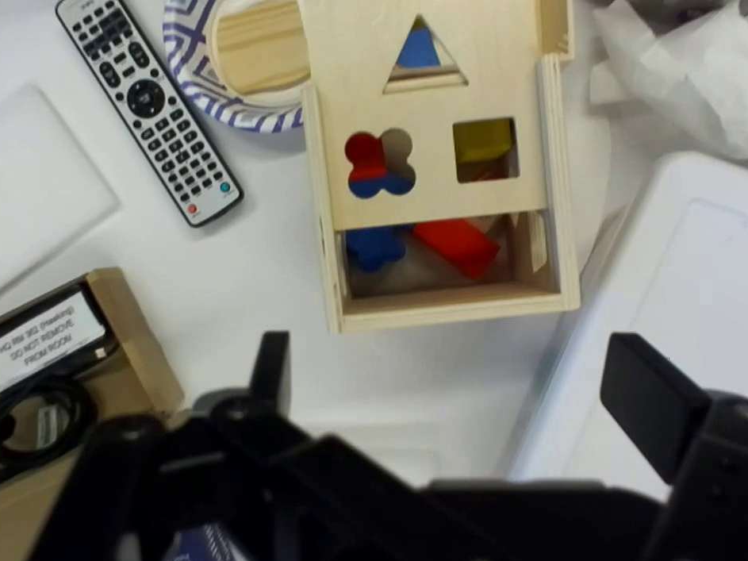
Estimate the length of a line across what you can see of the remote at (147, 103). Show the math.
Real size: about 4.9 cm
Edges: (122, 119), (175, 86)
Apparent size = sqrt((175 - 122)^2 + (119 - 86)^2) = 62 px
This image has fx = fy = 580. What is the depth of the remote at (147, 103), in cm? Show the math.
Depth = focal length * real size / apparent size = 580 * 4.9 / 62 = 45.8 cm
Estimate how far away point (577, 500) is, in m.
0.093
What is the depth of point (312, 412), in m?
0.471
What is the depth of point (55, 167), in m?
0.473
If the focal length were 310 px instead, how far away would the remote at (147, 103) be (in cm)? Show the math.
Depth = focal length * real size / apparent size = 310 * 4.9 / 62 = 24.5 cm
